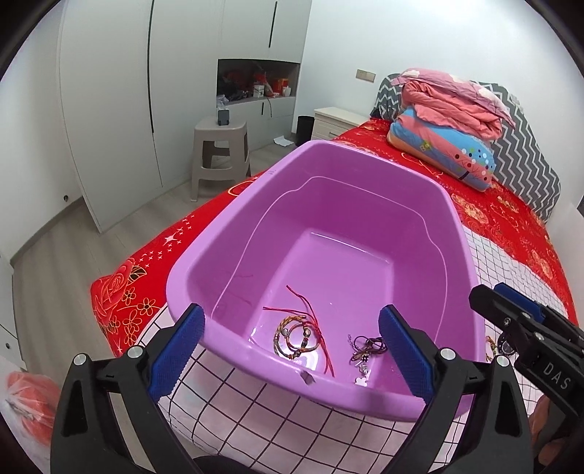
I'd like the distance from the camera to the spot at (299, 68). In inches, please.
67.1 in.
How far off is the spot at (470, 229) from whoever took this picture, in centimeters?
59.6 cm.
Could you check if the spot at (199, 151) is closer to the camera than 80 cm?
Nope.
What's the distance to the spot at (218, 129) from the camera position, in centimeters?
102.4 cm.
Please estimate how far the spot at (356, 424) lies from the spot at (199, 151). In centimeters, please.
132.9 cm.
